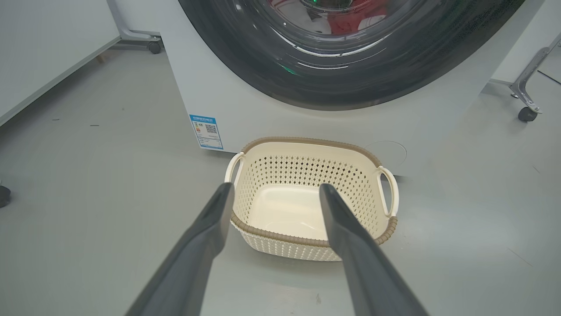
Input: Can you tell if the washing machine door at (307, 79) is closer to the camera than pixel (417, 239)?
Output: yes
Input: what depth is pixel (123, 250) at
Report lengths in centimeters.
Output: Close to 44.0 cm.
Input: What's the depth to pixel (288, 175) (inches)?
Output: Close to 21.1 in.
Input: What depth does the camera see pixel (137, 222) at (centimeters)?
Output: Roughly 48.3 cm.
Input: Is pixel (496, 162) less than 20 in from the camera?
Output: no
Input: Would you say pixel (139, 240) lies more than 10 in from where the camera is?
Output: yes
